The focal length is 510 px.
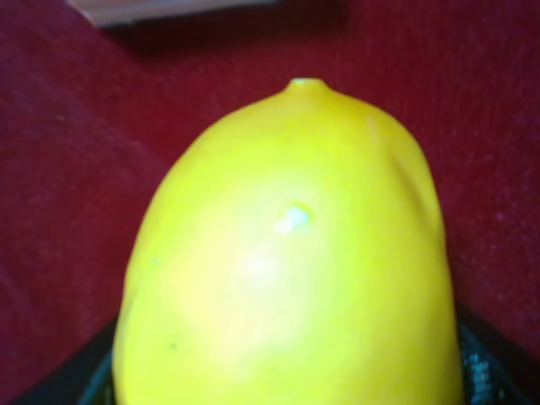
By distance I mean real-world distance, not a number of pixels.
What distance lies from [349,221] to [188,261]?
0.081 feet

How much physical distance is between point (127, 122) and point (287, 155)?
88 mm

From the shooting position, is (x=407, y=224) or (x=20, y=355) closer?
(x=407, y=224)

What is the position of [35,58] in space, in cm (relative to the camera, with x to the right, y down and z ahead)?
(-7.0, -4.3, 15.4)

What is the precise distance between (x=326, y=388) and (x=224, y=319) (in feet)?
0.054

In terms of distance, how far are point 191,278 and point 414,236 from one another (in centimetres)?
3.5

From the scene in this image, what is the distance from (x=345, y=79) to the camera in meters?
0.151

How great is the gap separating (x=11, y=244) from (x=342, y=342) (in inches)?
4.96

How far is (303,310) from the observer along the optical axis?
70 mm

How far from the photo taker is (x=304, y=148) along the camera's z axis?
0.081 meters

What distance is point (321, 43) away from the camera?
15.1 cm

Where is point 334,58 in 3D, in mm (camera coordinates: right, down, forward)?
(18, -42, 151)

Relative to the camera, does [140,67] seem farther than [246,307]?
Yes

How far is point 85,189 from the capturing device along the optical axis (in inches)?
6.16

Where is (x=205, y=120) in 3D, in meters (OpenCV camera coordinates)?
(-0.020, -0.025, 0.154)

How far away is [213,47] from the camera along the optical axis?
0.499 feet

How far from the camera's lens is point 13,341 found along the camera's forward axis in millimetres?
161

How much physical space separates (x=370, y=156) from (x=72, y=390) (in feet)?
0.185

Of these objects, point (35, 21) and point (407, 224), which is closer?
point (407, 224)

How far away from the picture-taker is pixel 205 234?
0.252 feet

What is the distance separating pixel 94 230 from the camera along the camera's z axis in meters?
0.157
